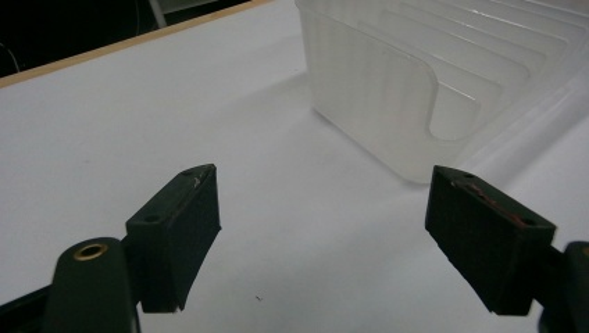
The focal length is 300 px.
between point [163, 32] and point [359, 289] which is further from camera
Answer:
point [163, 32]
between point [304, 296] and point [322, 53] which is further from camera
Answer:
point [322, 53]
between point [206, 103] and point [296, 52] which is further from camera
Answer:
point [296, 52]
